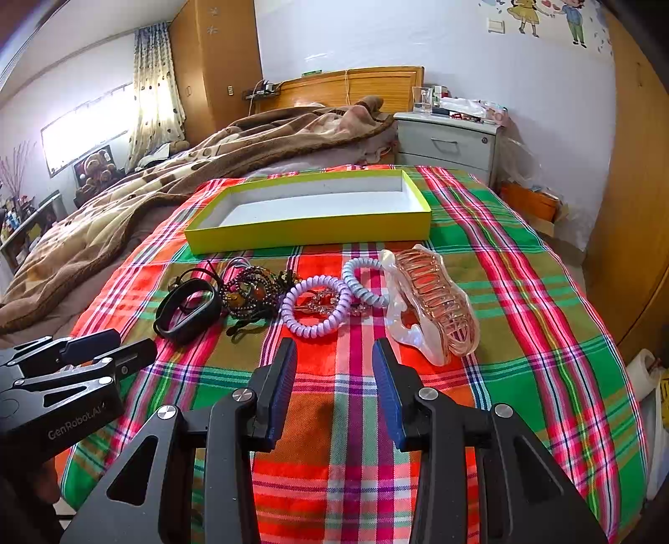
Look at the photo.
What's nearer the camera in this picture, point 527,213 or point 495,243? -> point 495,243
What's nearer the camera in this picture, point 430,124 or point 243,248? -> point 243,248
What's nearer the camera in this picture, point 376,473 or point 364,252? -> point 376,473
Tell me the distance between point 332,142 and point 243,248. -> 59.9 cm
